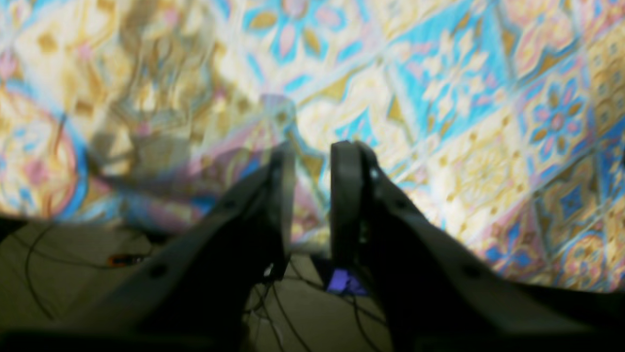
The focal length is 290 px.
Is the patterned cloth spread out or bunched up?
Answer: The cloth is spread out flat.
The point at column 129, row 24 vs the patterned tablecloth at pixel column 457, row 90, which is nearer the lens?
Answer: Closer: the point at column 129, row 24
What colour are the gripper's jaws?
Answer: The gripper's jaws are dark grey or black.
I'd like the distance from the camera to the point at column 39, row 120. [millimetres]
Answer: Close to 147 mm.
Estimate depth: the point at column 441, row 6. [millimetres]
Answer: Around 193 mm.
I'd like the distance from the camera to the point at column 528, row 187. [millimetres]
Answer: Its depth is about 254 mm.
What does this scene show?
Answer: A surface covered with a colourful tile-patterned cloth fills most of the view, with a shadow falling across its left side. The dark jaws of a gripper reach in from the bottom. Beyond the cloth's edge, thin dark cables lie on a greyish floor.
